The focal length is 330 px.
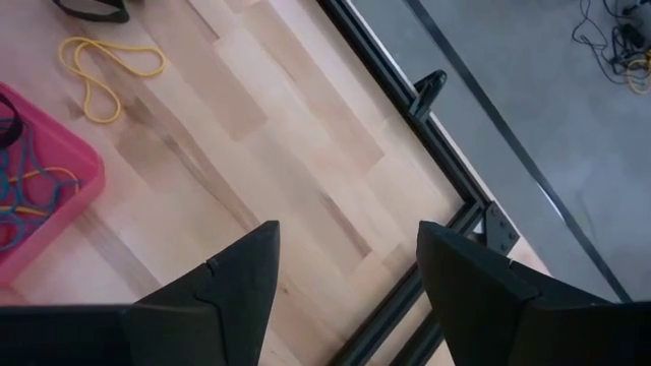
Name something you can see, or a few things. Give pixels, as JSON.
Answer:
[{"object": "yellow band", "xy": [112, 56]}]

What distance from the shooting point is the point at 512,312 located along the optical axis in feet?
0.207

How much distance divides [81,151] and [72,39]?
103 millimetres

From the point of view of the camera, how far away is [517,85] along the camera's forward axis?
5.855ft

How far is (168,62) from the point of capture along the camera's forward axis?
1.048ft

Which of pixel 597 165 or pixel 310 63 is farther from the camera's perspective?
pixel 597 165

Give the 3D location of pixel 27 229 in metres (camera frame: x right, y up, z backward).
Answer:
(-0.233, -0.037, -0.258)

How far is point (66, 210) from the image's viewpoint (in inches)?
9.70

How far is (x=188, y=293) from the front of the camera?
2.40 inches

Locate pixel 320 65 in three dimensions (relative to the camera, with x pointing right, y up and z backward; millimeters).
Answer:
(-3, 134, -380)

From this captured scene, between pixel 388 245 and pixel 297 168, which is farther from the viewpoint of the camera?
pixel 388 245

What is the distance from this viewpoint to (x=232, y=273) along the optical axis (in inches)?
2.70

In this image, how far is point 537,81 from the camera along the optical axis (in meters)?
1.849

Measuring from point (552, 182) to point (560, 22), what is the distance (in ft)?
3.436

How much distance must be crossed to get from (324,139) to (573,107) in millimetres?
2171

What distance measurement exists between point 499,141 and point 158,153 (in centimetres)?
173.2

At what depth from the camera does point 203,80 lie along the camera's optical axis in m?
0.329

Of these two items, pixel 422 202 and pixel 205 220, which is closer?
pixel 205 220
